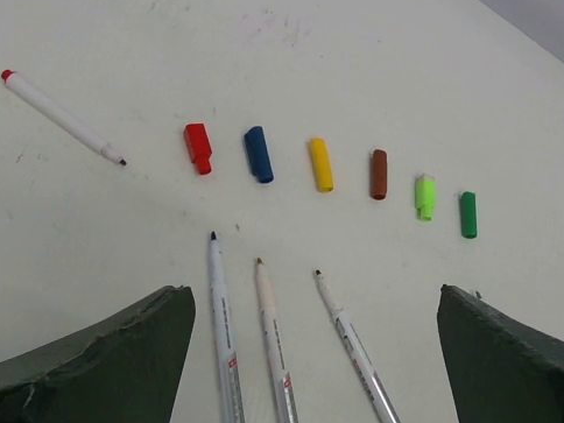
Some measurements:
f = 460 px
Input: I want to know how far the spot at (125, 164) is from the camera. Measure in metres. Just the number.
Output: 0.298
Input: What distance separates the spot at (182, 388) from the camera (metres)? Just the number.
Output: 0.254
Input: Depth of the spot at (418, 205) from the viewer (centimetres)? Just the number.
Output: 37.6
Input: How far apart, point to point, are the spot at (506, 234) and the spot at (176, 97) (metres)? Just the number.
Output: 0.309
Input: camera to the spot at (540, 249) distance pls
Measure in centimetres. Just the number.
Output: 42.0
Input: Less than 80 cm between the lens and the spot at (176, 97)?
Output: Yes
